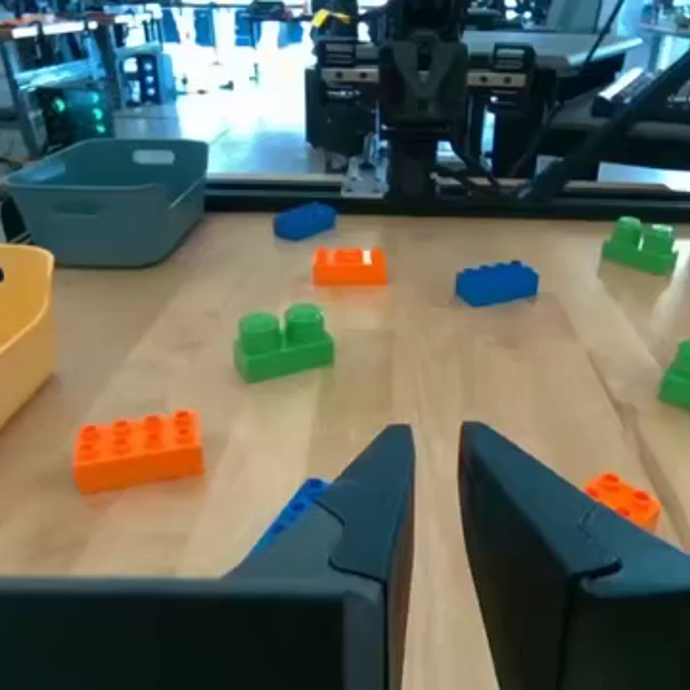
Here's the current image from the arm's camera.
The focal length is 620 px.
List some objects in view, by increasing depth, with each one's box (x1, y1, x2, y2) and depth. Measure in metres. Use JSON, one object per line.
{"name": "orange toy brick", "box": [73, 410, 203, 493], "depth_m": 0.316}
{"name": "green toy brick", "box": [234, 303, 335, 383], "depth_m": 0.409}
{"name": "blue toy brick", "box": [456, 261, 539, 307], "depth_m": 0.511}
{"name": "gray plastic bin", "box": [6, 140, 209, 266], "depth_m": 0.530}
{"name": "orange toy brick", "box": [312, 247, 387, 286], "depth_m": 0.541}
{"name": "green toy brick", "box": [602, 217, 678, 276], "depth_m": 0.581}
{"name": "blue toy brick", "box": [274, 203, 335, 242], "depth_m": 0.645}

